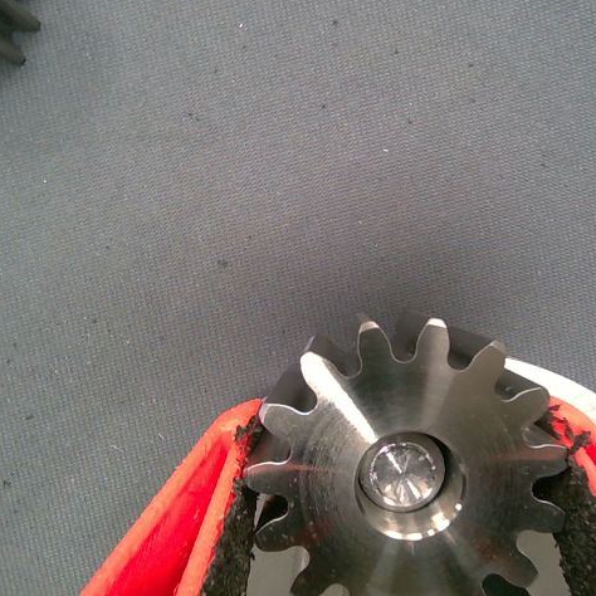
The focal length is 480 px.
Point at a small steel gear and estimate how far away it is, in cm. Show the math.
Pixel: (402, 460)
Edges: (254, 455), (565, 455)
Span in pixels = 565 - 254 = 311 px
Real span ~ 4.8 cm
Depth = focal length * real span / span in pixels = 480 * 4.8 / 311 = 7.4 cm
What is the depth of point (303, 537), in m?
0.071
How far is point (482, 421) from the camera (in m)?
0.072
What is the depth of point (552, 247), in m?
0.112
